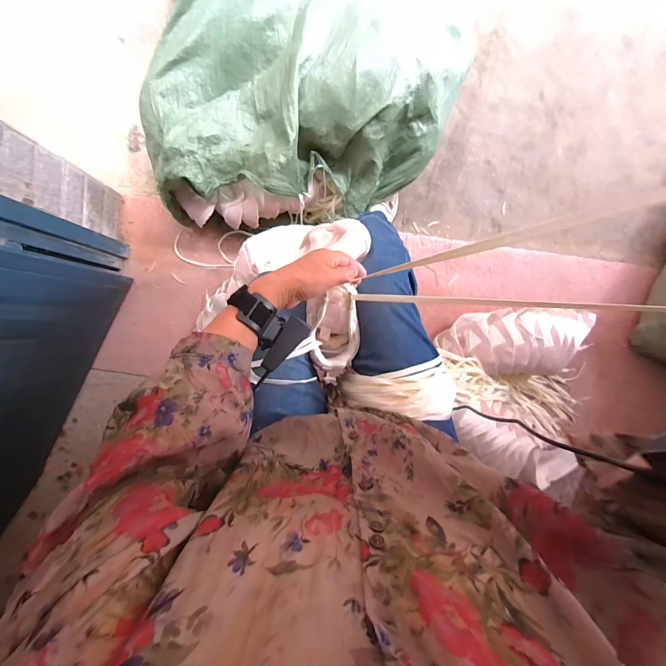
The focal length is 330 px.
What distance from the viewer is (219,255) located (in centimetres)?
92.1

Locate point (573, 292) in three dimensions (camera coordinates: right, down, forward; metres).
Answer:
(0.685, -0.115, 0.927)

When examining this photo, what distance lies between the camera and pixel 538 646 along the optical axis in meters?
0.18

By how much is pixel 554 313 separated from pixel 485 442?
38.6 cm

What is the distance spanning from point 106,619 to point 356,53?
86.6cm

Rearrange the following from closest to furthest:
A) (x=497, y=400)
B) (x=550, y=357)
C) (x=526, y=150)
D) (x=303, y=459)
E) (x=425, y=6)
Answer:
(x=303, y=459), (x=425, y=6), (x=550, y=357), (x=497, y=400), (x=526, y=150)

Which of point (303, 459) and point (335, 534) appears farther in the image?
point (303, 459)

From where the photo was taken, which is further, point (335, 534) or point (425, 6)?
point (425, 6)

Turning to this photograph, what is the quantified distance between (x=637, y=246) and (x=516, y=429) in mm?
657

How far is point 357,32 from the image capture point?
64.4 cm

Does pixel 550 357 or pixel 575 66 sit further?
pixel 575 66

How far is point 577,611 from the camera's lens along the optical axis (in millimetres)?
196

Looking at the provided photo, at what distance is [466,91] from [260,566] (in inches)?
48.92

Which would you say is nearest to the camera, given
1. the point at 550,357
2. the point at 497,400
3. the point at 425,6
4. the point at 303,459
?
the point at 303,459

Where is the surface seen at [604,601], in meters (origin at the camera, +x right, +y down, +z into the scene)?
(0.185, 0.183, 0.222)

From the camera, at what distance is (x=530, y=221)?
96.7cm

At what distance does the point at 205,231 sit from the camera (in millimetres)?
913

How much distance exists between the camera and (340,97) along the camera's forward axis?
2.156 feet

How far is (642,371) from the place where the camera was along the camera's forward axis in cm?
93.1

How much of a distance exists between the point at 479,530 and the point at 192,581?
0.21 meters

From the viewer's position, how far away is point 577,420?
94.1 cm

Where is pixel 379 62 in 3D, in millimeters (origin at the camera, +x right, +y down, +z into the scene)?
(92, -538, 646)

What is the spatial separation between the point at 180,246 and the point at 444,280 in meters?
0.75
